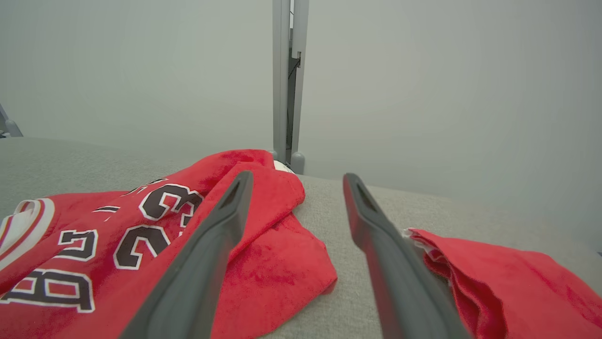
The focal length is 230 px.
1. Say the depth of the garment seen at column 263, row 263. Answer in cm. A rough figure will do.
19
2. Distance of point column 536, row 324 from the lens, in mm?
129
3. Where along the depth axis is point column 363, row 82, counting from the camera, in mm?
523
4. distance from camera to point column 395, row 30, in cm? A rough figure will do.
46
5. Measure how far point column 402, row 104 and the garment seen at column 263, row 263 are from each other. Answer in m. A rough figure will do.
0.49
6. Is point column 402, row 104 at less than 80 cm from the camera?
yes
